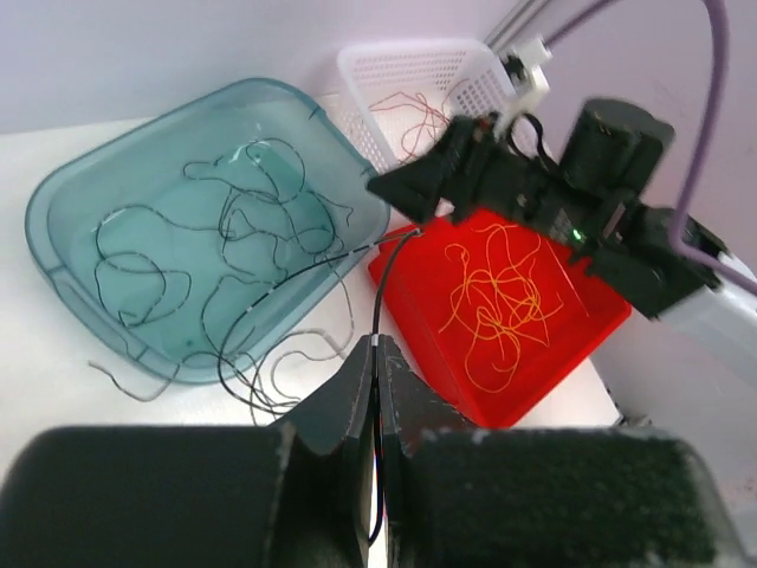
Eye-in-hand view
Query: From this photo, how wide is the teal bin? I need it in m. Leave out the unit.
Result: 0.255
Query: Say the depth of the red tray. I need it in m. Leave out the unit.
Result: 0.853
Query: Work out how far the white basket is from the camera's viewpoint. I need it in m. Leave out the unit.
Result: 0.844
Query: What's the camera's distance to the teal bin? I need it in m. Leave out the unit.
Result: 0.521
